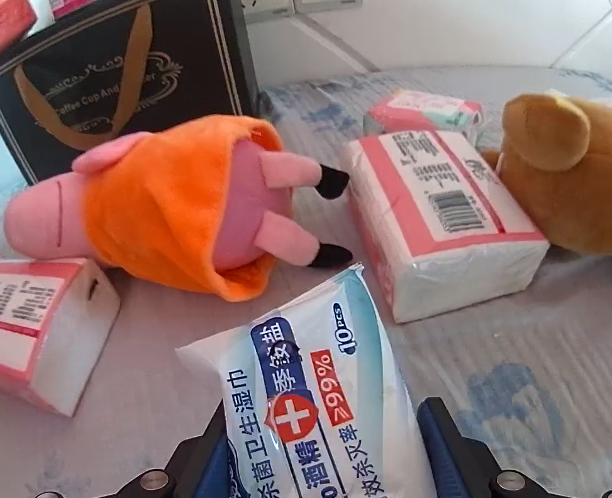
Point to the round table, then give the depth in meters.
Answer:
[562, 409], 0.155 meters

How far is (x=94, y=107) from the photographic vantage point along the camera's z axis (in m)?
0.322

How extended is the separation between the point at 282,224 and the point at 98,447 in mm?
165

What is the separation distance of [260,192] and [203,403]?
0.377 feet

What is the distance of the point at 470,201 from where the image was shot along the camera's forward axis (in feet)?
0.631

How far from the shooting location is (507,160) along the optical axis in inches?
7.72

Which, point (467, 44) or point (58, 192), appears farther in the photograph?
point (467, 44)

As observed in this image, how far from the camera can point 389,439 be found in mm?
92

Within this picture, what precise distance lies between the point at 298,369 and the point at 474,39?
550 millimetres

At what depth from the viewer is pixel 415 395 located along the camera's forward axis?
0.578 feet

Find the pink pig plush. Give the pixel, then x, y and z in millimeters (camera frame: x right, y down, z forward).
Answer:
[178,208], at (-58, -20, 171)

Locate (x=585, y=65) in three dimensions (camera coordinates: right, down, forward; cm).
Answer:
(47.6, -34.7, 49.9)

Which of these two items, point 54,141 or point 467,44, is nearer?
point 54,141

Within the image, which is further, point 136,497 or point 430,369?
point 430,369

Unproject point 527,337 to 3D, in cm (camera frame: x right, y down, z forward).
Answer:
(12.4, 4.6, 18.8)

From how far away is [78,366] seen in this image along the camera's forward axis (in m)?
0.199

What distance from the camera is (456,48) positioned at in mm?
475

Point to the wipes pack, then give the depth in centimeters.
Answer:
[323, 459], 8.8 centimeters

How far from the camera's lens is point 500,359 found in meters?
0.182

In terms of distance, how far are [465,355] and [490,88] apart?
38.4cm
